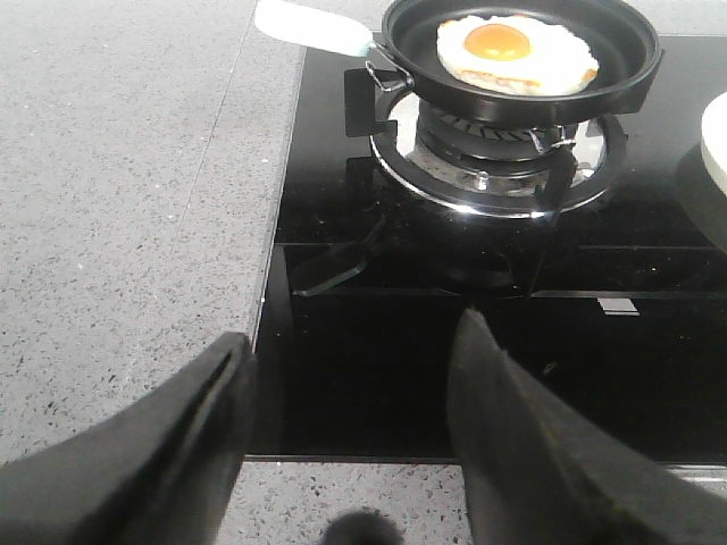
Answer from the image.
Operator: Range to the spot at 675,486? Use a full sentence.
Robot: In this image, the depth of the spot at 675,486 is roughly 6.8cm.
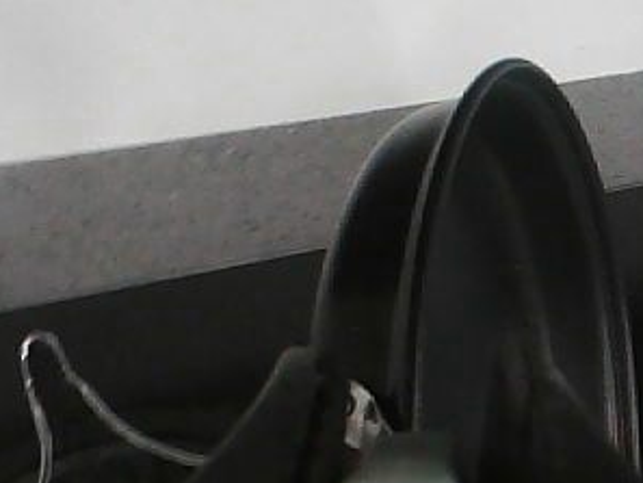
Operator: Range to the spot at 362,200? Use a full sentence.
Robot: In this image, the depth of the spot at 362,200 is roughly 15.7cm.
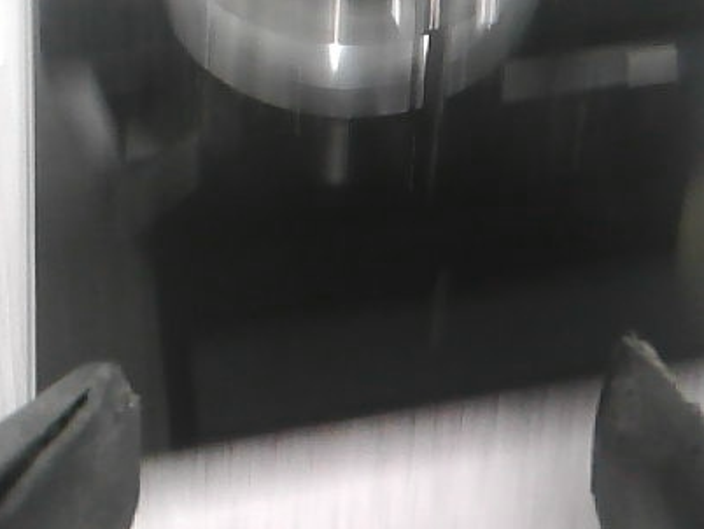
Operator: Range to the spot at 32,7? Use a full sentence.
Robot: In this image, the depth of the spot at 32,7 is roughly 37.4cm.
